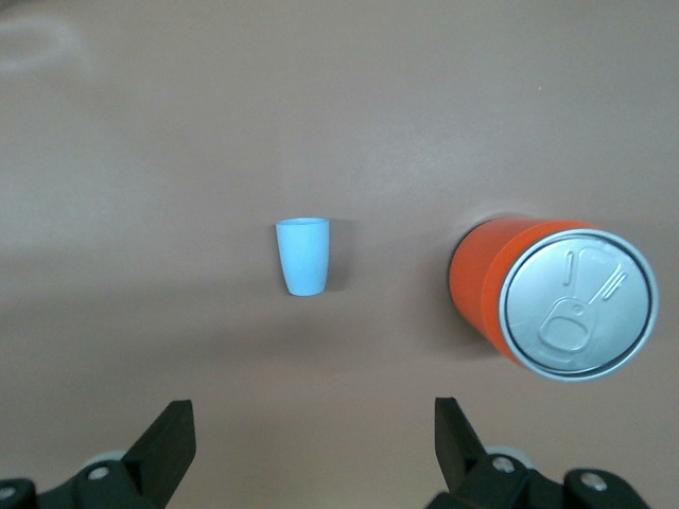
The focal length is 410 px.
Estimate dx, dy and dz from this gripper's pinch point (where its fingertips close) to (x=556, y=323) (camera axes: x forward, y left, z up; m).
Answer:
(0.266, -0.236, -0.012)

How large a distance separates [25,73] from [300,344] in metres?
0.585

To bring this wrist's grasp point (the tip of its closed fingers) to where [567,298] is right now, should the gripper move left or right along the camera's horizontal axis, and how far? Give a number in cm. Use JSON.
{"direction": "right", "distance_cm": 24.5}

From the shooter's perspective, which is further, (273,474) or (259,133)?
(273,474)

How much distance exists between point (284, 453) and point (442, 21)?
707mm

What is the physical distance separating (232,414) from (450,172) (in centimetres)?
51.3

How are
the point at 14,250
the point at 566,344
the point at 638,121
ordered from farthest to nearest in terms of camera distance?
the point at 14,250 > the point at 638,121 > the point at 566,344

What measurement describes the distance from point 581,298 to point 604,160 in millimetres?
288

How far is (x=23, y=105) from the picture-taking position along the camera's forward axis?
61.9cm

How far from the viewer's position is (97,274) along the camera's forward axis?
646 mm

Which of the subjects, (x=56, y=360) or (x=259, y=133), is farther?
(x=56, y=360)

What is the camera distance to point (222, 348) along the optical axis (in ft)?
2.144

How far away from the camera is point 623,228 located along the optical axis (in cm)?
60.9

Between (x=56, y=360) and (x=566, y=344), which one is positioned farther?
(x=56, y=360)

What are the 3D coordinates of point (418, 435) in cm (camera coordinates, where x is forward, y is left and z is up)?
(65.8, -12.3, -28.9)

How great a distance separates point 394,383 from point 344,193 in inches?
12.13

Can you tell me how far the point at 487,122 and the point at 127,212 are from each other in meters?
0.561

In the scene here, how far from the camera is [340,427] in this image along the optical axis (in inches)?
26.05

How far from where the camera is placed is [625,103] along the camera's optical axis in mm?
588

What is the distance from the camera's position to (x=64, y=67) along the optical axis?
611 millimetres

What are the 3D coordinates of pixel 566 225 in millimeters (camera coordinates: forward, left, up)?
(436, -239, 33)

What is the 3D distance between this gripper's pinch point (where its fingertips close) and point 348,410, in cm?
52.9

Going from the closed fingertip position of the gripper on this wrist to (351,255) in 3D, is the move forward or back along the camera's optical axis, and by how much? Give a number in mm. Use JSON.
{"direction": "forward", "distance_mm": 466}

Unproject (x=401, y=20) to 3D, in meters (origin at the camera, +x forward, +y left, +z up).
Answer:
(0.587, -0.086, 0.339)

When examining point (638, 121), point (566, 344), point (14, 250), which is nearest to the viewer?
point (566, 344)

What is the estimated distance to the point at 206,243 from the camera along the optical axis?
636mm

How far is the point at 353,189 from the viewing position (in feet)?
2.027
